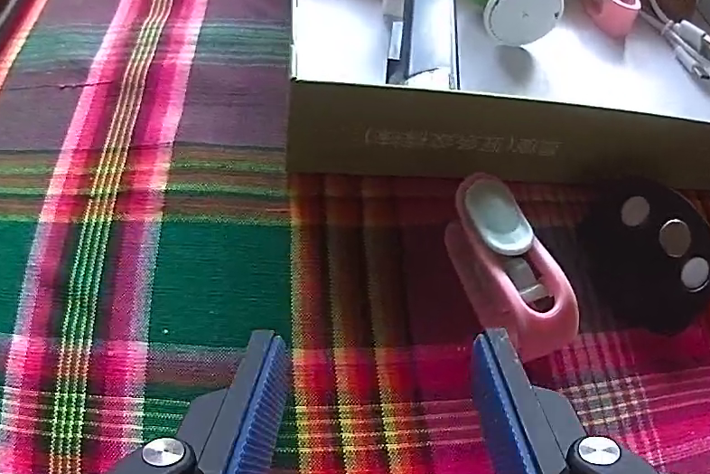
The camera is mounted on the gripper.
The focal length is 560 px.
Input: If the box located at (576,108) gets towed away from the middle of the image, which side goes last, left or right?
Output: left
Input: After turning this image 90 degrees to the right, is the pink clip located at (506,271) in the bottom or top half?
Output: bottom
